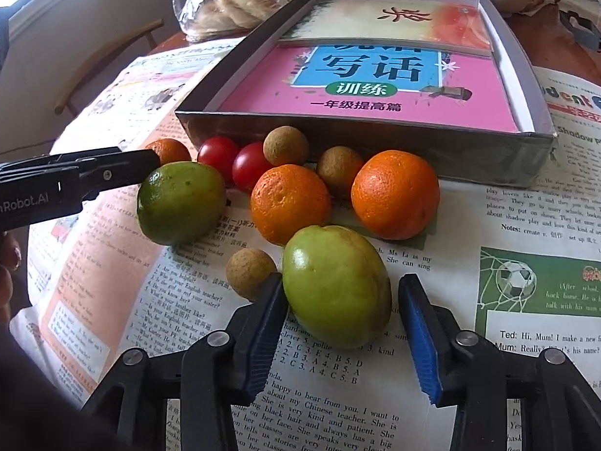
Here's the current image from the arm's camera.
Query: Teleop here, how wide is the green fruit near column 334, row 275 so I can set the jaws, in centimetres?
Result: 3.6 cm
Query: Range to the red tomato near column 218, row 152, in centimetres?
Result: 16.2 cm
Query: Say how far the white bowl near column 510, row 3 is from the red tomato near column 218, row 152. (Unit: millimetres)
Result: 378 mm
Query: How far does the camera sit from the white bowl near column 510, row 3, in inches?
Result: 10.9 in
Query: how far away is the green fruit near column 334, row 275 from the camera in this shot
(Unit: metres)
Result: 0.097 m
